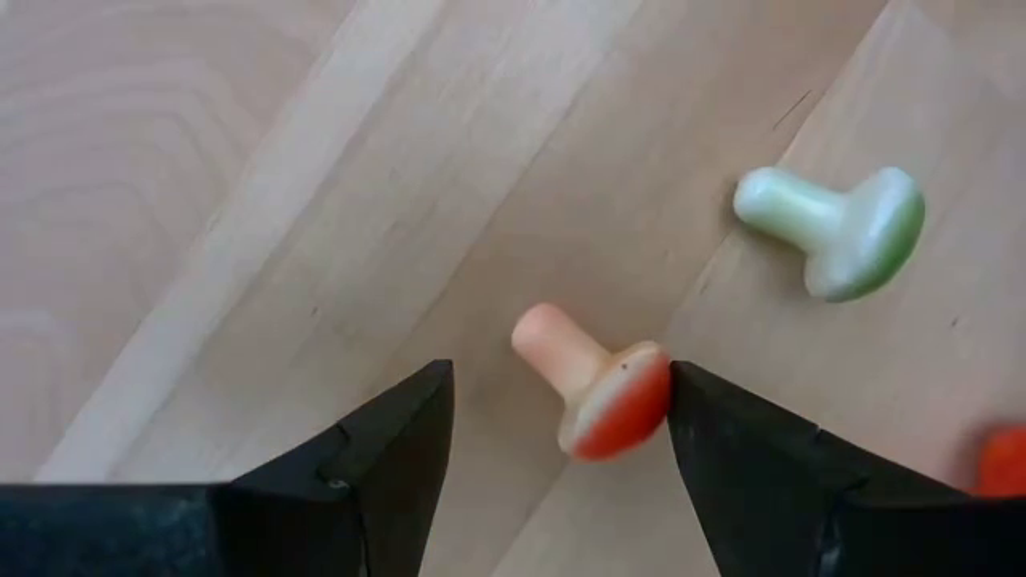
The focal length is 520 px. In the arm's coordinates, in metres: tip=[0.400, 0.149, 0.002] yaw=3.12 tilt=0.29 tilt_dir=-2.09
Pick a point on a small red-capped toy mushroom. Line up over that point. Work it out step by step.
Small red-capped toy mushroom: at (597, 390)
Spot straight below the gripper: (565, 384)
Offset right in the image ≈ 0.003 m
Offset up in the image ≈ 0.003 m
Image right, in the arm's axes = (cos(yaw), sin(yaw)) = (cos(3.12), sin(3.12)) = (-1.000, 0.022)
Image up, in the arm's axes = (-sin(yaw), cos(yaw)) = (-0.022, -1.000)
Move = offset right × image right + offset up × image up = 0.003 × (-1.000, 0.022) + 0.003 × (-0.022, -1.000) = (-0.003, -0.003) m
Target = tip + move = (0.400, 0.149) + (-0.003, -0.003) = (0.397, 0.146) m
Length of the move = √((-0.003)² + (-0.003)²) = 0.004 m
Already lined up (within 0.02 m)? 0.004 < 0.02, so yes
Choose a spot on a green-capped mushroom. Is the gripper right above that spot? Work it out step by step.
Green-capped mushroom: at (834, 228)
Spot straight below the gripper: (565, 384)
Offset right in the image ≈ 0.052 m
Offset up in the image ≈ 0.032 m
Image right, in the arm's axes = (cos(yaw), sin(yaw)) = (cos(3.12), sin(3.12)) = (-1.000, 0.022)
Image up, in the arm's axes = (-sin(yaw), cos(yaw)) = (-0.022, -1.000)
Move = offset right × image right + offset up × image up = 0.052 × (-1.000, 0.022) + 0.032 × (-0.022, -1.000) = (-0.053, -0.031) m
Target = tip + move = (0.400, 0.149) + (-0.053, -0.031) = (0.347, 0.118) m
Length of the move = √((-0.053)² + (-0.031)²) = 0.061 m
Lined up (within 0.02 m)? 0.061 ≥ 0.02, so no
